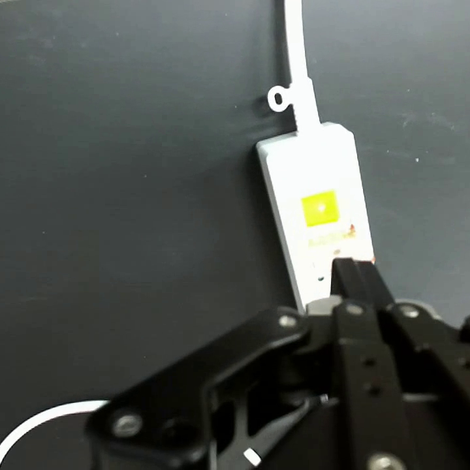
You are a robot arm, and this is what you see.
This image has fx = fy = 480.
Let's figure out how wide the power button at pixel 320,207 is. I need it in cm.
roughly 2.0 centimeters
